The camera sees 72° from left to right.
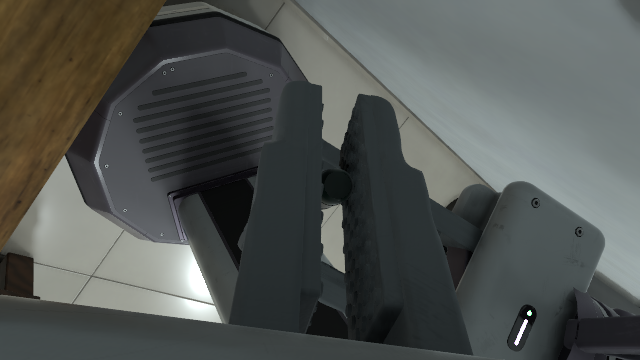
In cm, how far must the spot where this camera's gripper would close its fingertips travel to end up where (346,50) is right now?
104.9

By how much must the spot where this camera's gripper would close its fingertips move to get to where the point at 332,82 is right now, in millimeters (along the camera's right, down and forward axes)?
(33, -255, 1138)

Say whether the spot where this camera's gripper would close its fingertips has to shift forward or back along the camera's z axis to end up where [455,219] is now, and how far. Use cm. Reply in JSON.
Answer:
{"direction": "forward", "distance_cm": 4.1}

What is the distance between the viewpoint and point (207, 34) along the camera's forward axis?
83.0 cm

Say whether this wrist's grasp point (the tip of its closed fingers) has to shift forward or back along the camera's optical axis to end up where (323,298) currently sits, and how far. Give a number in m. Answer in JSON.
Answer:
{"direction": "forward", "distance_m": 0.025}

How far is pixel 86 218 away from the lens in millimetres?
1132

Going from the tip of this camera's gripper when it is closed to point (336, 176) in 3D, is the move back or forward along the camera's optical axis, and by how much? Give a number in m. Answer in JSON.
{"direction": "back", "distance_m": 0.039}

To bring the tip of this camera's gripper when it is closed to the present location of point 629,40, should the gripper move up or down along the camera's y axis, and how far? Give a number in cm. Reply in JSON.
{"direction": "up", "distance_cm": 5.9}

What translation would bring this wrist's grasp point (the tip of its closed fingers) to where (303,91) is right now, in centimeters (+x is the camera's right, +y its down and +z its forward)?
(-0.8, 0.5, -2.8)

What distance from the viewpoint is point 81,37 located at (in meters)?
0.272

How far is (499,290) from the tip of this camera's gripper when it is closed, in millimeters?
103

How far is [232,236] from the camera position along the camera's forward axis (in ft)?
2.680

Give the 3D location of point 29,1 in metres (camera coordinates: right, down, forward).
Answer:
(-0.165, -0.102, 0.251)

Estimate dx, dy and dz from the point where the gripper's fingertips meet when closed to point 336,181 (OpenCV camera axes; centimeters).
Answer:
(0.0, 2.9, -3.9)

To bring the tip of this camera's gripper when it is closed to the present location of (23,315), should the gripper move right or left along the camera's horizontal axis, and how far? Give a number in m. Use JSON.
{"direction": "left", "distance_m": 0.033}

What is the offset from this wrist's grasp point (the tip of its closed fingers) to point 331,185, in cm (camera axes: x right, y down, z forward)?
(-0.1, 2.9, -3.9)

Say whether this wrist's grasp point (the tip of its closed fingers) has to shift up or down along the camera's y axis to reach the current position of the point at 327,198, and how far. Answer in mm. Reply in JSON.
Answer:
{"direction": "down", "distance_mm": 33}
